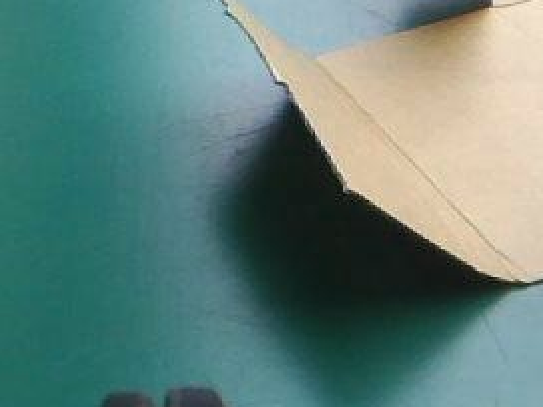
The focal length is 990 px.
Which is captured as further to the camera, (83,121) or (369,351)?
(83,121)

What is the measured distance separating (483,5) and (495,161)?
0.142 metres

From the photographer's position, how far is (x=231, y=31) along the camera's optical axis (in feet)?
1.791

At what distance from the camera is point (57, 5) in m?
0.580

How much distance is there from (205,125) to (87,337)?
14.4 centimetres

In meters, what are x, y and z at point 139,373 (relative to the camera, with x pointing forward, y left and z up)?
(0.355, 0.048, -0.062)

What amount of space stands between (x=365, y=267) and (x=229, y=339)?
6.4 cm

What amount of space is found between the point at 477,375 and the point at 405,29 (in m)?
0.241

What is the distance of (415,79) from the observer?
499 mm

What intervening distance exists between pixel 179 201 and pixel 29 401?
120 millimetres

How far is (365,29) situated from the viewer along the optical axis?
0.541 m

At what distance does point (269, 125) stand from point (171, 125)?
0.156 ft

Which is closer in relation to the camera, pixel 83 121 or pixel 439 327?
pixel 439 327

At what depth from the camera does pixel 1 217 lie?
42.7 cm

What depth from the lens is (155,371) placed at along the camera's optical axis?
0.356 metres

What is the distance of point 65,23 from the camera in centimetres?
56.2

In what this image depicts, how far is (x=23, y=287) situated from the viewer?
1.287 feet

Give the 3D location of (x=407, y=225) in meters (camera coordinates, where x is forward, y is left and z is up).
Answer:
(0.373, -0.049, -0.008)

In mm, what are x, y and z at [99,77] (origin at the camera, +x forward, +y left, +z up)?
(515, 91, 67)

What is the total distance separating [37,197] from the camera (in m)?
0.437

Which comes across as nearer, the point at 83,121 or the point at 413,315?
the point at 413,315
